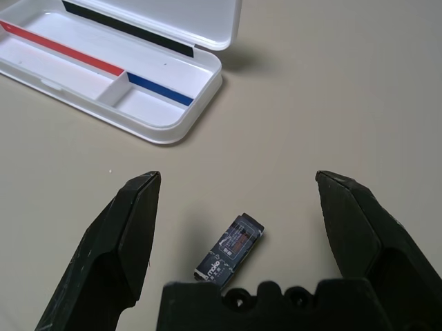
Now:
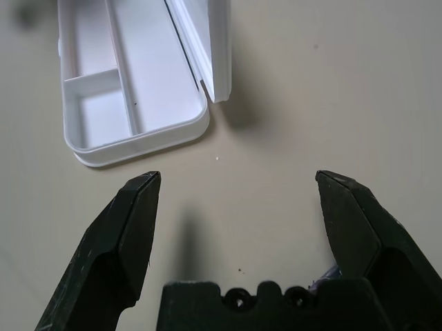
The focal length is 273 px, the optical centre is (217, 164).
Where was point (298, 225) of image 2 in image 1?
[196, 217]
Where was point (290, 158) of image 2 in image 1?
[182, 160]
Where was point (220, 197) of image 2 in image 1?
hidden
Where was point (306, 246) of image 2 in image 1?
[205, 234]
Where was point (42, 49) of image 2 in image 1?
out of view
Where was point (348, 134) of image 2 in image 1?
[230, 130]
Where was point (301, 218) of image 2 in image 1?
[197, 210]
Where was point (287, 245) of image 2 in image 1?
[188, 237]
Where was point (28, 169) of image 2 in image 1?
out of view
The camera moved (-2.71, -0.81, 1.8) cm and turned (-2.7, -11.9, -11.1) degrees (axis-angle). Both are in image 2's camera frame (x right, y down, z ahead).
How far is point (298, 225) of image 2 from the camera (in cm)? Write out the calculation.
Match in image 1: (196, 217)
Lens distortion: small
With the camera's turn undone = (196, 217) rotated by (2.7, 11.9, 11.1) degrees = (244, 204)
Parallax in x = 244 - 298 = -54 px
Pixels from centre = 244 - 217 = 27 px
Depth = (focal length * move right - pixels from centre * move ahead) / parallax = (273 * (-2.71) - 27 * 1.8) / (-54) = (-739.83 - 48.6) / (-54) = -788.43 / (-54) = 14.6 cm
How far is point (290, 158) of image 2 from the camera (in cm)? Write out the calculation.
Match in image 1: (182, 160)
Lens distortion: small
With the camera's turn undone = (182, 160) rotated by (2.7, 11.9, 11.1) degrees = (241, 146)
Parallax in x = 241 - 290 = -49 px
Pixels from centre = 241 - 217 = 24 px
Depth = (focal length * move right - pixels from centre * move ahead) / parallax = (273 * (-2.71) - 24 * 1.8) / (-49) = (-739.83 - 43.2) / (-49) = -783.03 / (-49) = 16.0 cm
